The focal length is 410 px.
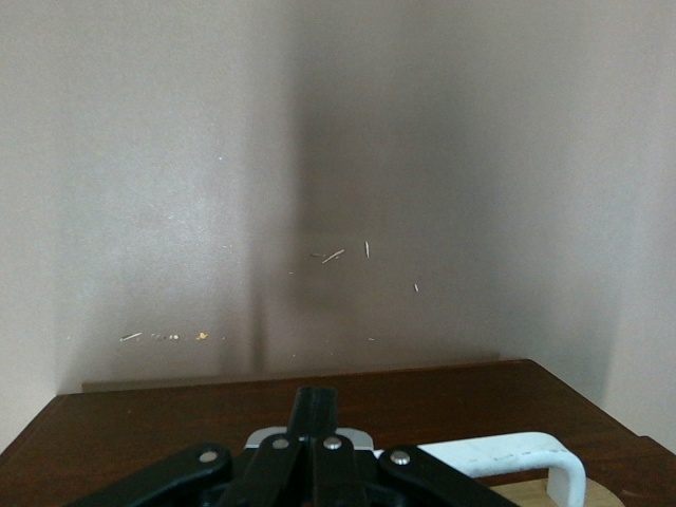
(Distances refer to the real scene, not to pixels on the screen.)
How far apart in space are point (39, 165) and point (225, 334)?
148mm

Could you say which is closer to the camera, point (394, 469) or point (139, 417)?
point (394, 469)

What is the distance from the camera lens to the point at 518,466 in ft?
0.483

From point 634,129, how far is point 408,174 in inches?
7.01

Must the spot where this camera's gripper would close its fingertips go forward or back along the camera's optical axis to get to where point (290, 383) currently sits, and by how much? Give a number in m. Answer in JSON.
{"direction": "forward", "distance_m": 0.117}

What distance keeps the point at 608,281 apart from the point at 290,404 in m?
0.265

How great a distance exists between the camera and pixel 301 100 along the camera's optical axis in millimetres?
252

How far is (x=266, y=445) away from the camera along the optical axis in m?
0.118

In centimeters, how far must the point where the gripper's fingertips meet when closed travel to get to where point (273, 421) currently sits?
8.7

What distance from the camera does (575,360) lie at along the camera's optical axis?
33.5 centimetres

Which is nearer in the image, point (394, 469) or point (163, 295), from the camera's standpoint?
point (394, 469)

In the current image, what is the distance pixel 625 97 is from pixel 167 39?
311 millimetres

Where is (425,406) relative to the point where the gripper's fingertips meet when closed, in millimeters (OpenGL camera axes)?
(63, -30, -91)

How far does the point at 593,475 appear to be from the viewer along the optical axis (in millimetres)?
201

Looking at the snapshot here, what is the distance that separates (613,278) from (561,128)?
13.0 cm

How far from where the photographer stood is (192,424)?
234 mm

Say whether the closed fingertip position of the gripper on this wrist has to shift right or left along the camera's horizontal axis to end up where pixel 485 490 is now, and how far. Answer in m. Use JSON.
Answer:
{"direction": "right", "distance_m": 0.044}

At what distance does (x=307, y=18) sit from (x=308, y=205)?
112 mm

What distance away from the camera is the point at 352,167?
0.875ft

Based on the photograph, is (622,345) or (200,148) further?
(622,345)

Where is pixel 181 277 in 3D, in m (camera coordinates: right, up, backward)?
(-0.102, -0.012, -0.261)

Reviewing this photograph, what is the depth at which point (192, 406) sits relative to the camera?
252mm

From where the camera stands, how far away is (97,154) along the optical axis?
237mm

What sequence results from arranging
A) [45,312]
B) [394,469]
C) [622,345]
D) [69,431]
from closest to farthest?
[394,469] < [69,431] < [45,312] < [622,345]

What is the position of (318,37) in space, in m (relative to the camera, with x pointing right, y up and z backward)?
(-0.014, 0.133, -0.246)

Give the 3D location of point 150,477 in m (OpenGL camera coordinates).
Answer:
(-0.048, -0.055, -0.102)

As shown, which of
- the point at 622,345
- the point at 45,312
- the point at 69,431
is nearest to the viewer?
the point at 69,431
